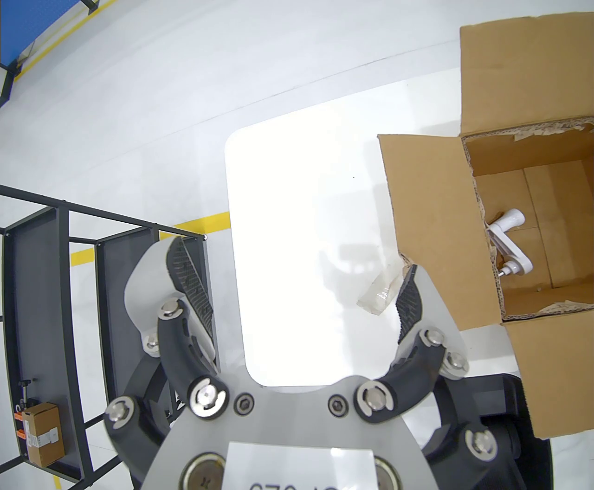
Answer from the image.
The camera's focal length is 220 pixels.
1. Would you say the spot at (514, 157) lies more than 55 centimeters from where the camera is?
No.
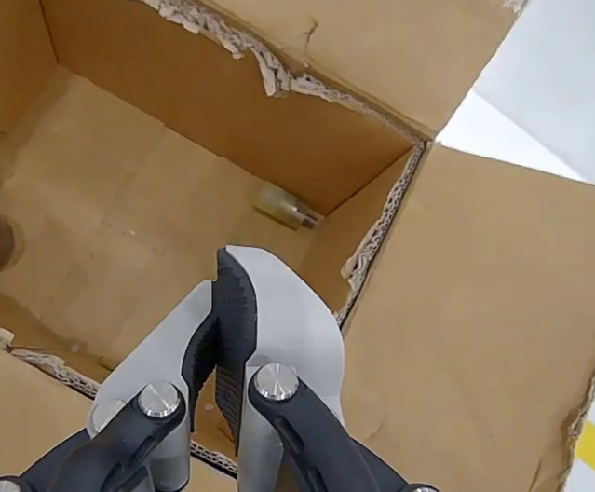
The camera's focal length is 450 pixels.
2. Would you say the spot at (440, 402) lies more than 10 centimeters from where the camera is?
Yes.
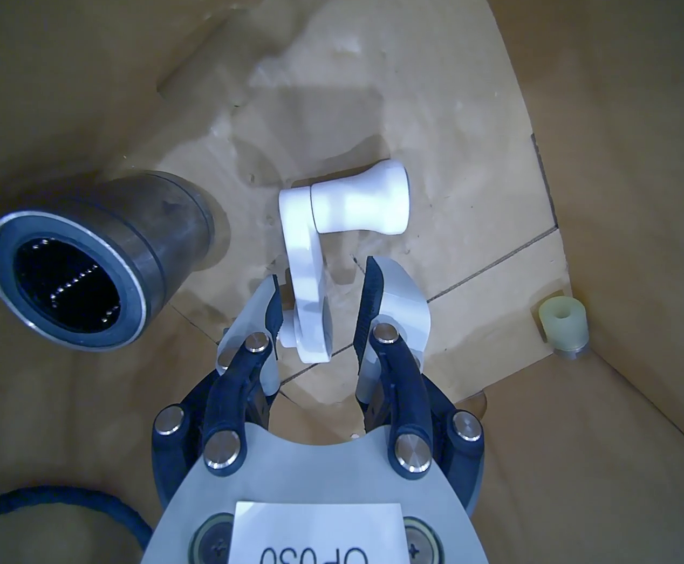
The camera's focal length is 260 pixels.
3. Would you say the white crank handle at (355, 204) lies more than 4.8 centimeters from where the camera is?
Yes.
